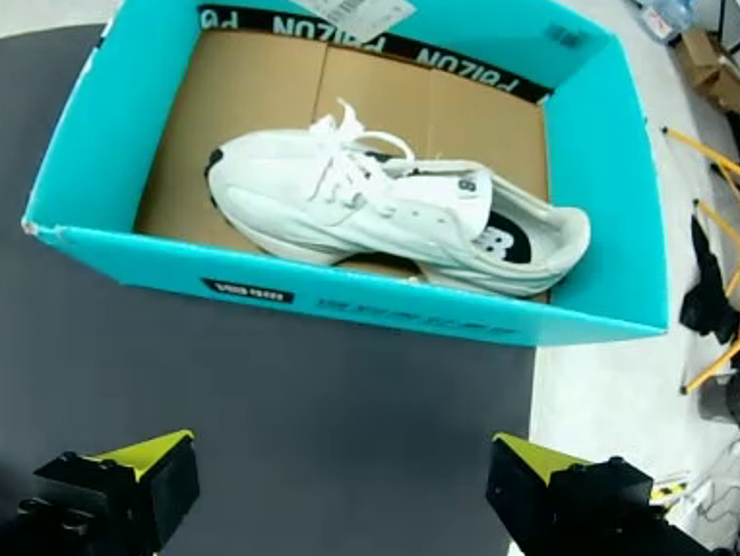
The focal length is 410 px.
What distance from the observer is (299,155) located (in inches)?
11.12

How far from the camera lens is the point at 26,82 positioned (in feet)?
1.02

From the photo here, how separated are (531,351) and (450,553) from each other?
211 mm

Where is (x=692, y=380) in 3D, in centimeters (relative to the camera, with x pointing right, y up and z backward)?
(147.2, -43.8, -139.0)

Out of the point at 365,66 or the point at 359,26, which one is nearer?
the point at 359,26

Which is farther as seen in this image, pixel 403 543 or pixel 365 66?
pixel 365 66

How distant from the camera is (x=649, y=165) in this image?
260 millimetres

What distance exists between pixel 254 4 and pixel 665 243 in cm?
41.3

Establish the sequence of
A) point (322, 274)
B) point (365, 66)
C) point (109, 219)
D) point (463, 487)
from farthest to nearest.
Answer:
point (365, 66), point (463, 487), point (109, 219), point (322, 274)

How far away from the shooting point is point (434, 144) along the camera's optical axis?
38.5cm

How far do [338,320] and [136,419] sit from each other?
0.629ft

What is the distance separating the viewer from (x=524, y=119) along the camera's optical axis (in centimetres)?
41.7

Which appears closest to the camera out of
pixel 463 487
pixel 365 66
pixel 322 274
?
pixel 322 274

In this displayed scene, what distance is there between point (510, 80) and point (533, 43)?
6.5 cm

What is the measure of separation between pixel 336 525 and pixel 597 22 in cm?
256.0

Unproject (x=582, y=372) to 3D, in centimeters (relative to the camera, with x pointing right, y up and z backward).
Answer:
(73.9, -31.9, -126.0)

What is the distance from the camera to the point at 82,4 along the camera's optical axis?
1124mm

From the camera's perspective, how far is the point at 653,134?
1611mm

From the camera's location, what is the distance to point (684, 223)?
155.3 cm

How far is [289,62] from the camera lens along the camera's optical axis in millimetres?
370

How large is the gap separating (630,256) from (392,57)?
0.997 ft

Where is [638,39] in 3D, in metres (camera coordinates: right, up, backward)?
(1.658, 1.467, -1.794)

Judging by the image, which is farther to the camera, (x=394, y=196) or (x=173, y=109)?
(x=173, y=109)
